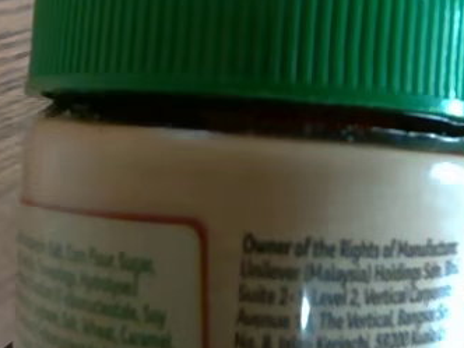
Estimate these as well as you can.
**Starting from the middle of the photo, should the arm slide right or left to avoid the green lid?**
left

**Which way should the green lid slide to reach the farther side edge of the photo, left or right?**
left

